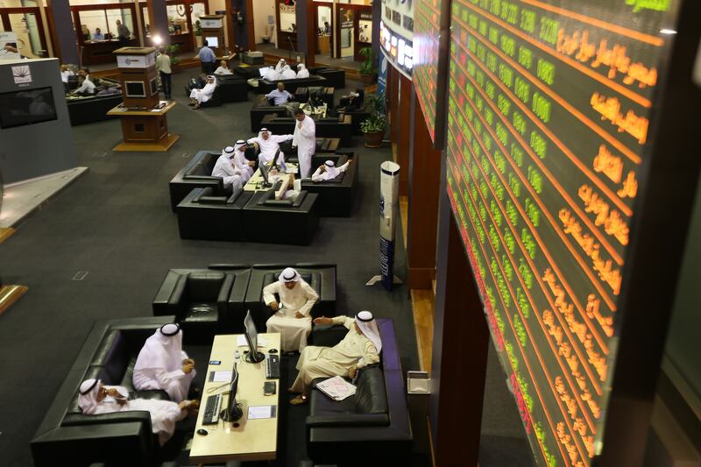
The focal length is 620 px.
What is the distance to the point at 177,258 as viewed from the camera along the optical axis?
9.46 m

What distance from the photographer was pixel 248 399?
232 inches

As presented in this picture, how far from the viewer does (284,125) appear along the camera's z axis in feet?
47.1

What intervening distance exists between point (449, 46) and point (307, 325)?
437 centimetres

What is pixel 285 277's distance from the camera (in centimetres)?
713

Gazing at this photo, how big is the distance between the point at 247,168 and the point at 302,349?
5.49 metres

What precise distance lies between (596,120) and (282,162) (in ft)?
36.0

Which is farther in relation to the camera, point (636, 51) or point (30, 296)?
point (30, 296)

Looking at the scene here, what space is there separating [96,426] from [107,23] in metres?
21.7

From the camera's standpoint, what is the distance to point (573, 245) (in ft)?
4.48

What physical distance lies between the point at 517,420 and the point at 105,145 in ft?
39.6

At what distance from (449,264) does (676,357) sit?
2.85 metres

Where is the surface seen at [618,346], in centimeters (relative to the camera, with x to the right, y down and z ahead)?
(43, 18, 99)

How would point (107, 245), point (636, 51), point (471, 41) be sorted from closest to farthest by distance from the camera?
point (636, 51) < point (471, 41) < point (107, 245)

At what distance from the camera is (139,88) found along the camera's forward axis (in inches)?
564

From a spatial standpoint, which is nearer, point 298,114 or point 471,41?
point 471,41

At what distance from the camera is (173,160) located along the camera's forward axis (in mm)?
13859

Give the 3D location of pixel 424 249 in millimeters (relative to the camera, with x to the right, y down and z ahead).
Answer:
(1000, 213, 8383)

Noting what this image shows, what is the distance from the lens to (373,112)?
15.2m

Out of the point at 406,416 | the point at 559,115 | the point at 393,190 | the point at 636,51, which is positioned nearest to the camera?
the point at 636,51

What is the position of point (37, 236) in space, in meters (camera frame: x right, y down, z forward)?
(-5.13, 0.04, 10.16)

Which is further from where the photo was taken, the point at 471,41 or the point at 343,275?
the point at 343,275

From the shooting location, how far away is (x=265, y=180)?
35.1 feet
